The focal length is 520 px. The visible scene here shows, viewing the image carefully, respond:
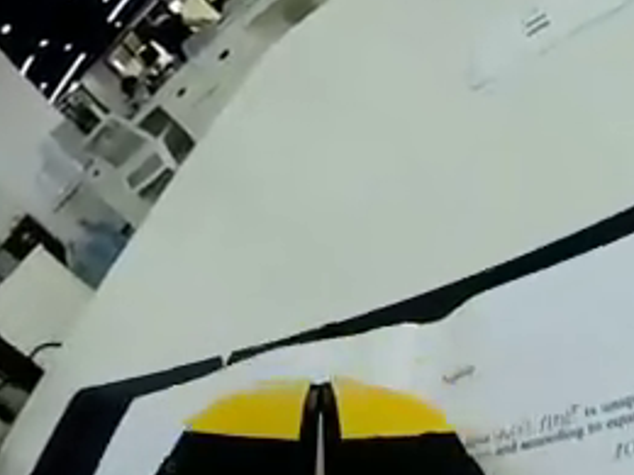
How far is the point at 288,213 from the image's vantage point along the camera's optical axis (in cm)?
28.9

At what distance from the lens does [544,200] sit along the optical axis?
14.7cm

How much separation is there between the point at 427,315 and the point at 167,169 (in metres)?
2.990

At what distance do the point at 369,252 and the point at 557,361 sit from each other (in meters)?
0.109

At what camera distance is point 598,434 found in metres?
0.081

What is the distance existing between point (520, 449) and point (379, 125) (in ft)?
0.720

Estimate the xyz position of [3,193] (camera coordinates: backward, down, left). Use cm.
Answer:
(-367.5, -28.1, 257.0)

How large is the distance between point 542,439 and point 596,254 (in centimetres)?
4.6

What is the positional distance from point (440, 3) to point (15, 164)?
167.26 inches

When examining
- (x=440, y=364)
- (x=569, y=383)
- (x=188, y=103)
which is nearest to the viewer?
(x=569, y=383)

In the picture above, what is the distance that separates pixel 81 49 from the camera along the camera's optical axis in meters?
4.838

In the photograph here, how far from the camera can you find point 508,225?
153mm

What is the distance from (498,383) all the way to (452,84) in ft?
0.607

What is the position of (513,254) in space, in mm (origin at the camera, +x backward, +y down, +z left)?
(-143, 6, -57)

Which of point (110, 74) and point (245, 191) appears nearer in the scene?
point (245, 191)

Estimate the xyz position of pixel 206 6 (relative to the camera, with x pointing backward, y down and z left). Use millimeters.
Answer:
(-4865, -2374, 1158)

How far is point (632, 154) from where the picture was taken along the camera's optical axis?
12.9 cm

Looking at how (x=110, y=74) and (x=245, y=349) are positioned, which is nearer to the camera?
(x=245, y=349)

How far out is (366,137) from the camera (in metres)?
0.284

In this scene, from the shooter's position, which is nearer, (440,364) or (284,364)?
(440,364)

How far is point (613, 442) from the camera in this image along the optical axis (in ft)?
0.255

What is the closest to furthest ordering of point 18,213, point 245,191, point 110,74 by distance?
1. point 245,191
2. point 18,213
3. point 110,74

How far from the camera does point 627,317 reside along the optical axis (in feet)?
0.303
